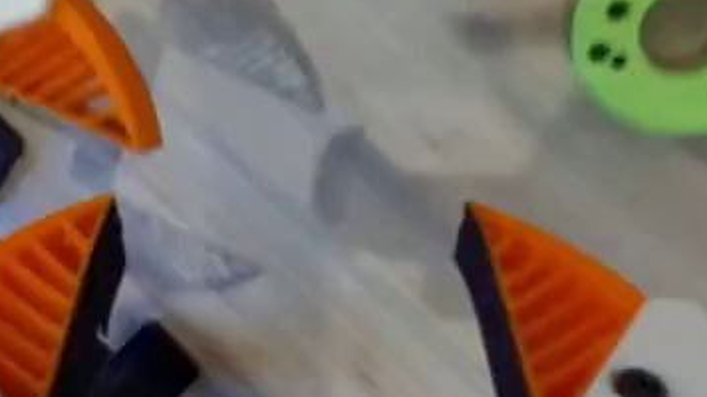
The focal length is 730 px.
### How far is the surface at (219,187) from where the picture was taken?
0.403 meters

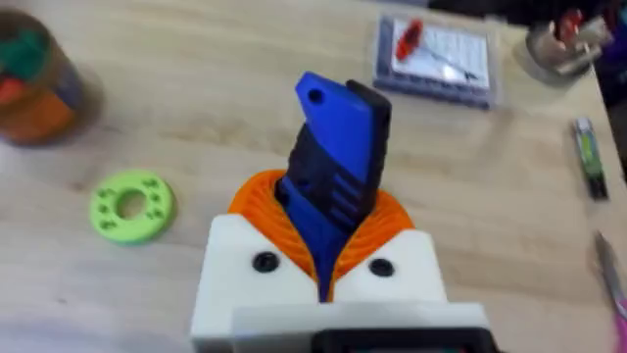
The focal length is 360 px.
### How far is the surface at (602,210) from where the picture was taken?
0.528 meters

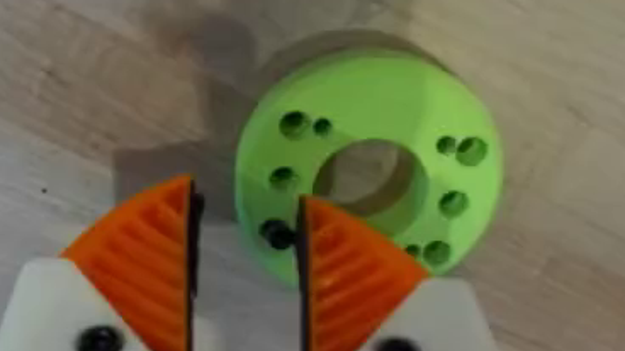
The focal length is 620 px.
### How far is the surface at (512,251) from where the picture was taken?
0.248 meters

